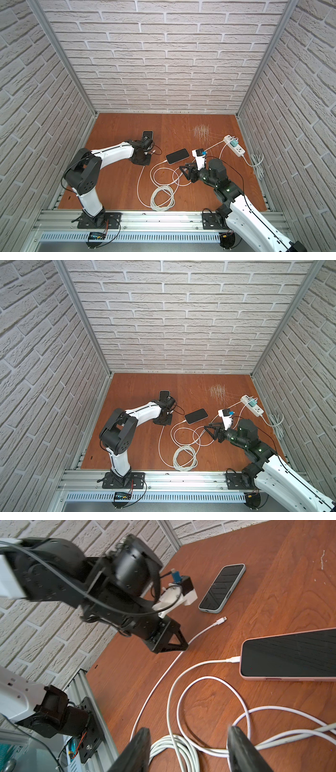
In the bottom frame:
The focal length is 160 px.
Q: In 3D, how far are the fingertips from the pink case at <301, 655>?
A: The pink case at <301, 655> is 22.4cm away.
